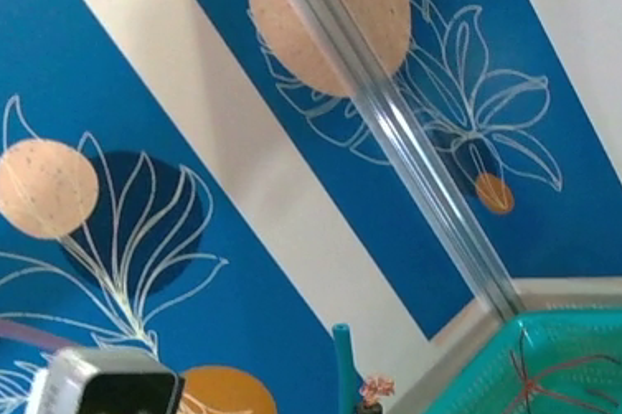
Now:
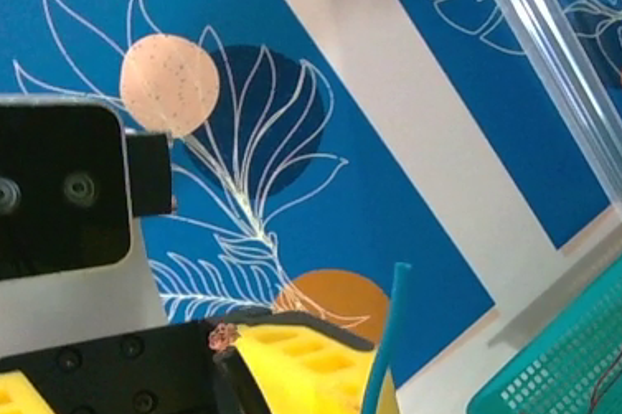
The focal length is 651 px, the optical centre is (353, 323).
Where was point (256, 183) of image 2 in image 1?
[135, 283]
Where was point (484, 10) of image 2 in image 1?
[352, 125]
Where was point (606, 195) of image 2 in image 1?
[470, 289]
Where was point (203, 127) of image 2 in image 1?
[81, 229]
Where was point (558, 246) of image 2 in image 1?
[429, 337]
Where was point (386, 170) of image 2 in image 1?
[265, 269]
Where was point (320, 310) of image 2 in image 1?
[202, 408]
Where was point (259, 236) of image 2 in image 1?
[139, 335]
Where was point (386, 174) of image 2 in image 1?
[265, 272]
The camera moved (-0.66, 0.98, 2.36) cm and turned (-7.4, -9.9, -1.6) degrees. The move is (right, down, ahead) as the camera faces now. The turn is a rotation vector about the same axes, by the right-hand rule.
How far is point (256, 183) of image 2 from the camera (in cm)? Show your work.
In image 1: (135, 283)
Lens distortion: small
Corrected for the turn = (135, 283) rotated by (7.4, 9.9, 1.6) degrees = (254, 196)
Disparity in y = 196 - 183 = 13 px
Pixels from centre = 196 - 323 = -127 px
Depth = (focal length × move down - pixels from centre × move ahead) / disparity = (651 × 0.98 - (-127) × 2.36) / 13 = (637.98 - (-299.72)) / 13 = 937.7 / 13 = 72.1 cm
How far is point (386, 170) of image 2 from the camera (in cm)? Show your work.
In image 1: (265, 269)
Lens distortion: small
Corrected for the turn = (265, 269) rotated by (7.4, 9.9, 1.6) degrees = (380, 183)
Disparity in y = 183 - 170 = 13 px
Pixels from centre = 183 - 323 = -140 px
Depth = (focal length × move down - pixels from centre × move ahead) / disparity = (651 × 0.98 - (-140) × 2.36) / 13 = (637.98 - (-330.4)) / 13 = 968.38 / 13 = 74.5 cm
